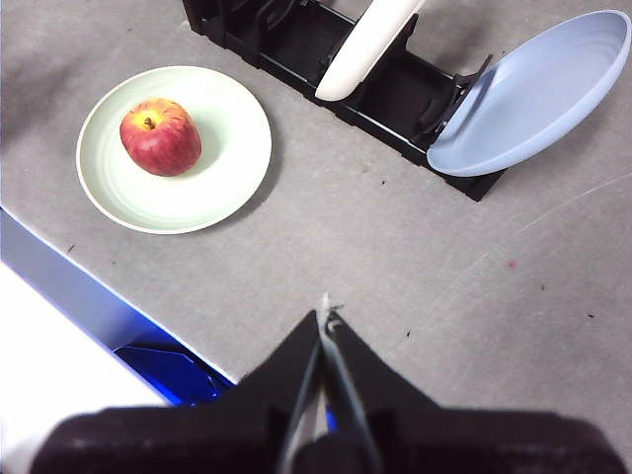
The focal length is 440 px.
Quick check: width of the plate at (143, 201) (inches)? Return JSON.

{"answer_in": 7.8}

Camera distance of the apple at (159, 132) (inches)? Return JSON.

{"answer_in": 16.5}

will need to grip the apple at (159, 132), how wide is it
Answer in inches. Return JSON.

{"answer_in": 2.7}

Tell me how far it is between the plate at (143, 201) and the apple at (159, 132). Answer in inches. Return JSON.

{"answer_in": 3.3}

